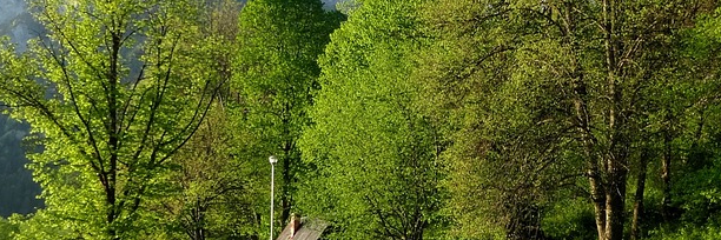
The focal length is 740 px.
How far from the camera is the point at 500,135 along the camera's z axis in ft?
63.6

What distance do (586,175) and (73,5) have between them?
14771mm

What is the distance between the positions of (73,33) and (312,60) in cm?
2580

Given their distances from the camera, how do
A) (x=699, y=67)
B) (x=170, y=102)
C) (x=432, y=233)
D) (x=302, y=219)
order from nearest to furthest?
1. (x=699, y=67)
2. (x=170, y=102)
3. (x=432, y=233)
4. (x=302, y=219)

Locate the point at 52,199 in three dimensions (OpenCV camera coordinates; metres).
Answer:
(-8.30, 2.16, 20.29)

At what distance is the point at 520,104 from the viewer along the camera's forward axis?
18928mm

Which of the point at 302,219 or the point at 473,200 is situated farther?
the point at 302,219

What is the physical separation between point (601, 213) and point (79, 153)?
557 inches

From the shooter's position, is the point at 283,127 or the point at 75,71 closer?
the point at 75,71

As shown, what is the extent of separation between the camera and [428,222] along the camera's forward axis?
29670mm

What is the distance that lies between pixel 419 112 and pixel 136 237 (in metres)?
11.9

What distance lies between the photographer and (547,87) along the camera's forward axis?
62.7ft

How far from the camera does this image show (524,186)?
63.0 feet

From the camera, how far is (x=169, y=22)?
21.3m

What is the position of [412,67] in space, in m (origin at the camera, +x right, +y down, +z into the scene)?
(2.04, -2.00, 28.69)

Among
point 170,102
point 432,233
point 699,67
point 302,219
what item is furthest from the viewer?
point 302,219

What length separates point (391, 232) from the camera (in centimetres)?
2924

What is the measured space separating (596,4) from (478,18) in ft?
10.1

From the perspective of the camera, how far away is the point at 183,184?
38914 millimetres

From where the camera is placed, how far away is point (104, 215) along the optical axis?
19.7m

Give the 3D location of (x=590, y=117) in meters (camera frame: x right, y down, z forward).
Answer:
(6.00, -0.07, 19.14)

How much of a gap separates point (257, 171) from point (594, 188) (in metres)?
26.7

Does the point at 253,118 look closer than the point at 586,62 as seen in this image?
No
